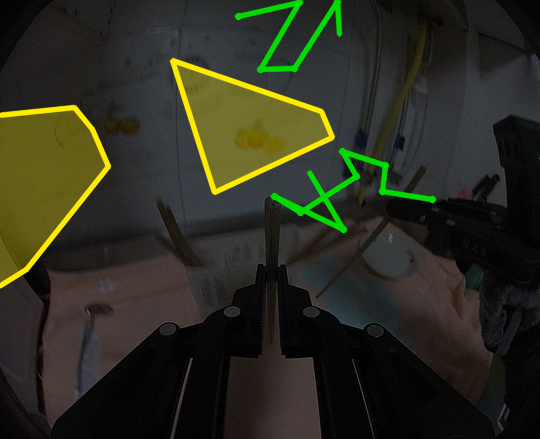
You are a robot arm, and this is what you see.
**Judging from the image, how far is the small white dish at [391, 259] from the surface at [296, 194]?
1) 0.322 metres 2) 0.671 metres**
1) 0.322 metres

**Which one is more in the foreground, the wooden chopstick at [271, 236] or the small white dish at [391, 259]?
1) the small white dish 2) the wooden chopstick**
2) the wooden chopstick

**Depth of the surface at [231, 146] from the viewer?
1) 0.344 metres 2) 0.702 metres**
1) 0.344 metres

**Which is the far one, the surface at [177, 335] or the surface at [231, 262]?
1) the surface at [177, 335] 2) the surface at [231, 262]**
2) the surface at [231, 262]

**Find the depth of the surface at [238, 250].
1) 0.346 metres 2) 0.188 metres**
1) 0.346 metres

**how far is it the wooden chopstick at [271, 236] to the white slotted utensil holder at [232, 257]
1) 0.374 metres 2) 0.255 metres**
2) 0.255 metres

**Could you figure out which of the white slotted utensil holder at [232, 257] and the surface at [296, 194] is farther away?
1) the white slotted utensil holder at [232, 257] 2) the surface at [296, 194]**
2) the surface at [296, 194]

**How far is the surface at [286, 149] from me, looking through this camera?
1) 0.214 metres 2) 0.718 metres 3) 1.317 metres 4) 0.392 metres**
4) 0.392 metres

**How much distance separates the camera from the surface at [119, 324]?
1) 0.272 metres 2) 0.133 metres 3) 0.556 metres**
1) 0.272 metres

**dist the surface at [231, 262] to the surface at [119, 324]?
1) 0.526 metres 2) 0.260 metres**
2) 0.260 metres

